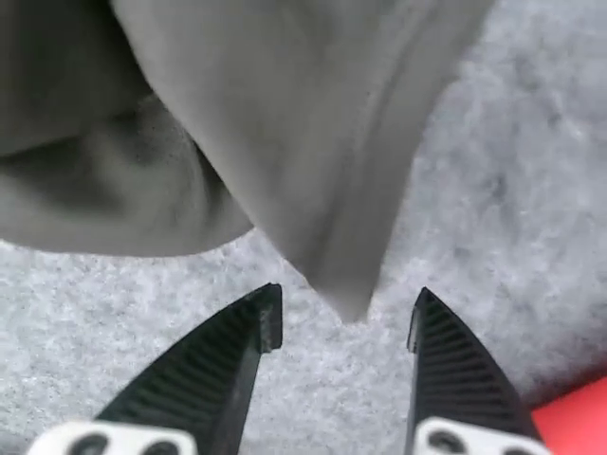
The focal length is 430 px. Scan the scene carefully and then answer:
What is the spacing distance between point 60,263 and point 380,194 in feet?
0.378

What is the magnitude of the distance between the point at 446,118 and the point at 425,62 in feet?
0.052

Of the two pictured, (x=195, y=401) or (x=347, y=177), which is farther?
(x=347, y=177)

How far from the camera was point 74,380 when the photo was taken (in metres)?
0.190

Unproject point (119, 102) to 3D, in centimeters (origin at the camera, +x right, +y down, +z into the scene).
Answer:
(-5.0, -3.2, 11.1)

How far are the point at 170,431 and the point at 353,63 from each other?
0.091 metres

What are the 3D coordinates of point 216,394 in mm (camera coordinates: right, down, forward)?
(-20, 34, 87)

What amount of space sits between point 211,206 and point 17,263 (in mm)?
85

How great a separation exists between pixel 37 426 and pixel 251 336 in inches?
6.93

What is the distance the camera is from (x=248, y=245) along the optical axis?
0.464ft

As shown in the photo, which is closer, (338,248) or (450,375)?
(450,375)

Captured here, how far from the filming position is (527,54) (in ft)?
0.342

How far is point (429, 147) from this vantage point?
0.118 m

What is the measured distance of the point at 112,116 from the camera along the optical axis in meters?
0.111

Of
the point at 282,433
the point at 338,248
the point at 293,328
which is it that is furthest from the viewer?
the point at 282,433

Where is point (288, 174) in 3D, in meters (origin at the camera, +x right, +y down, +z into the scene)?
(-0.007, -0.016, 0.126)

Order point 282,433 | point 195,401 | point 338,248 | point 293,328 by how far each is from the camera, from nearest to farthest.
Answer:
point 195,401 < point 338,248 < point 293,328 < point 282,433

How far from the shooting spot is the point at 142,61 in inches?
4.31

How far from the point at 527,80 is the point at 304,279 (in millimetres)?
88

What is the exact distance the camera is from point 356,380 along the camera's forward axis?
0.174 m

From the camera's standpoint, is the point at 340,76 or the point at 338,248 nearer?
the point at 340,76

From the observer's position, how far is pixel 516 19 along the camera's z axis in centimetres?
10.1

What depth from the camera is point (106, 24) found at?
0.337ft
